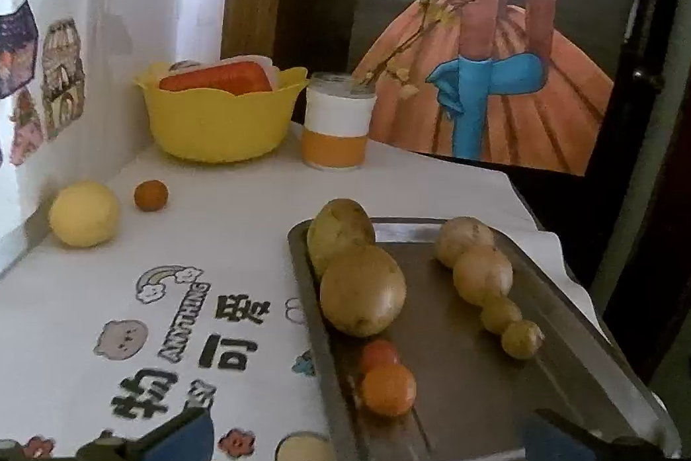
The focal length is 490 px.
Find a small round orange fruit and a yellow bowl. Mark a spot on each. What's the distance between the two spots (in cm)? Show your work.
Small round orange fruit: at (389, 388), depth ≈ 26.2 cm
Yellow bowl: at (208, 125), depth ≈ 48.4 cm
Offset across the image ≈ 29.3 cm
Depth offset = 48.4 - 26.2 = 22.2 cm
Straight-line distance = sqrt(offset across the image^2 + depth offset^2) = sqrt(29.3^2 + 22.2^2) = 36.8 cm
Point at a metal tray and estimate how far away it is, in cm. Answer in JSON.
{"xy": [455, 454], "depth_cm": 25.2}
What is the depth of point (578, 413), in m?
0.28
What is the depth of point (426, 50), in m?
0.86
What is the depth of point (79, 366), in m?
0.26
